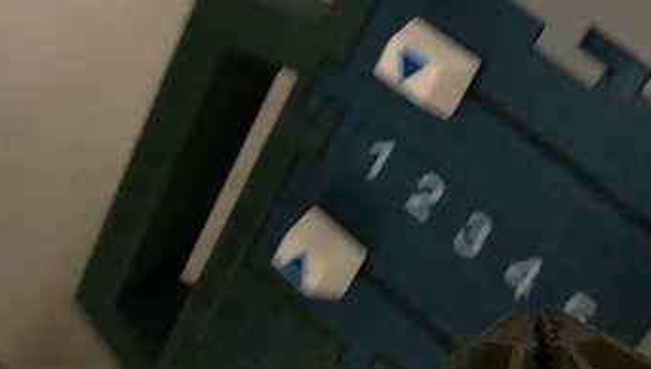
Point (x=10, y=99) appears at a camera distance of forty-two centimetres.
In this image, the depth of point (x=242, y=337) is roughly twenty-four centimetres.
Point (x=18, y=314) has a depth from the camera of forty-five centimetres.
